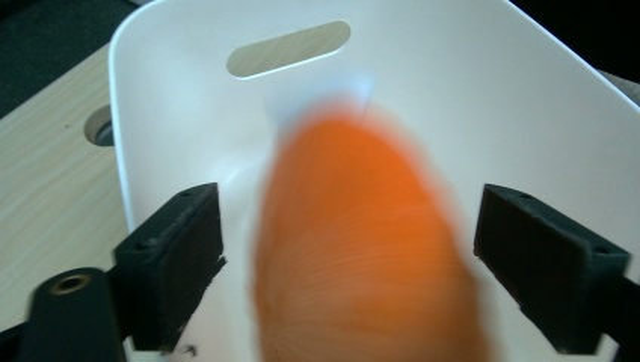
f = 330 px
What's the range from the camera to the bin wall at pixel (468, 83)?
Options: 0.205 m | 0.596 m | 0.293 m | 0.418 m

0.205 m

What's the range from the camera to point (361, 62)?
Options: 0.238 m | 0.152 m

0.238 m

What's the range from the camera to point (557, 136)?
Options: 0.172 m | 1.437 m | 0.708 m | 0.349 m

0.172 m

What's the range from the camera to point (295, 103)?
Options: 0.245 m | 0.173 m | 0.346 m

0.245 m

What's the range from the camera to point (135, 288)?
Options: 0.016 m | 0.032 m | 0.065 m

0.065 m

